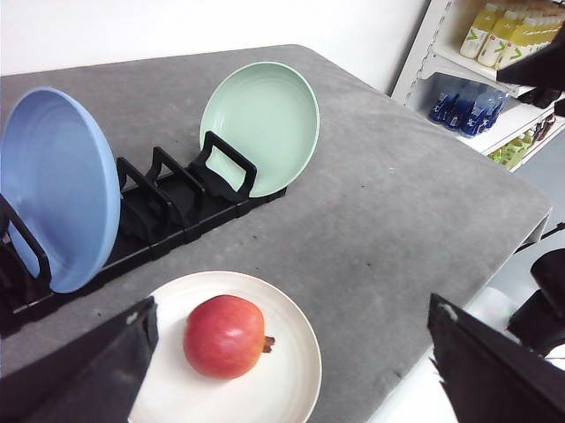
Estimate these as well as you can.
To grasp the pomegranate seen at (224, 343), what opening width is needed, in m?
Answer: Best guess: 0.083 meters.
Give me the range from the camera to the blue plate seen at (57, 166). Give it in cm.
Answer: 43.1 centimeters, roughly.
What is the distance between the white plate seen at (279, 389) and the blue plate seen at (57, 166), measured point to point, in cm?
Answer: About 33.1 centimeters.
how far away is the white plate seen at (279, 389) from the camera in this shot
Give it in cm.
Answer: Roughly 40.9 centimeters.
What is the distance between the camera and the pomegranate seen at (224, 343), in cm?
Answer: 37.0 centimeters or so.
